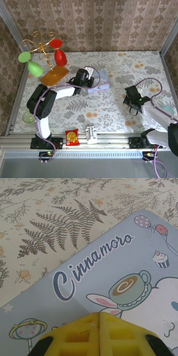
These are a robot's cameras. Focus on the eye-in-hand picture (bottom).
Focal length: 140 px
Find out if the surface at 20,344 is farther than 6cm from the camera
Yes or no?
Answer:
Yes
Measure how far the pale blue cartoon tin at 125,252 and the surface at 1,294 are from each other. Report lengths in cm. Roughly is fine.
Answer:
16cm
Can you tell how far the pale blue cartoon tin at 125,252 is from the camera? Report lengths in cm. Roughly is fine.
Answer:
12cm
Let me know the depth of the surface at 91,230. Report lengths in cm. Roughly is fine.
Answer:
23cm
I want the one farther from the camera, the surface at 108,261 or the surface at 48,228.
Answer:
The surface at 48,228
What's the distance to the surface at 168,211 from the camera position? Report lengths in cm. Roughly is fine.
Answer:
26cm
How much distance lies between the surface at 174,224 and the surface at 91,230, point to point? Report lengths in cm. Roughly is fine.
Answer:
15cm
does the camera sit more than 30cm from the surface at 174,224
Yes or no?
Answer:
No
